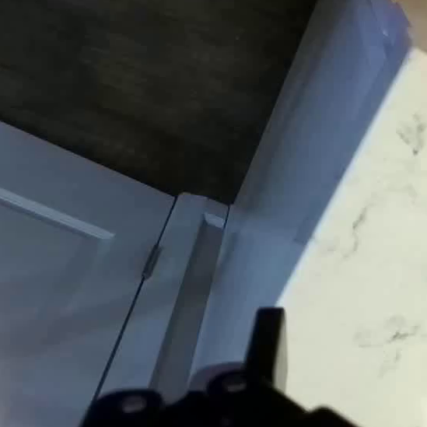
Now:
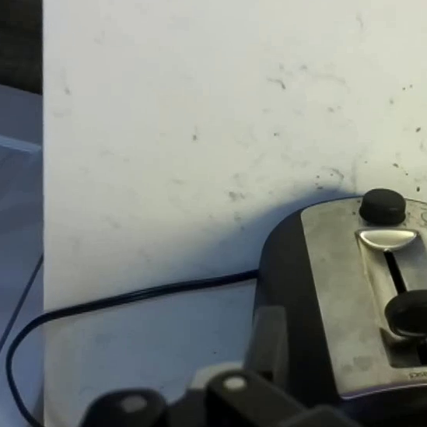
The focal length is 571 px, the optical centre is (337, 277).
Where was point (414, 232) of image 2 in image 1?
out of view
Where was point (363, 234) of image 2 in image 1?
out of view
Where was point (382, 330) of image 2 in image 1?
out of view
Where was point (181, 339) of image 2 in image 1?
out of view
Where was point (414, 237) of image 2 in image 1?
out of view
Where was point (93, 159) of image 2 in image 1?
out of view
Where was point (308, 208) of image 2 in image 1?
out of view
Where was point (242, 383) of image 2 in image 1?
on the gripper
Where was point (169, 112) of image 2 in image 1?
out of view
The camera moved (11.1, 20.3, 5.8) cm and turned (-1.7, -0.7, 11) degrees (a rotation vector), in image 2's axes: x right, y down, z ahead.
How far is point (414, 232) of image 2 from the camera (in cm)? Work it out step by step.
Match in image 1: out of view, so can't triangulate
Depth ≈ 35.6 cm
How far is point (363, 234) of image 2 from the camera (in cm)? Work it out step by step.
Match in image 1: out of view, so can't triangulate
Depth ≈ 34.9 cm
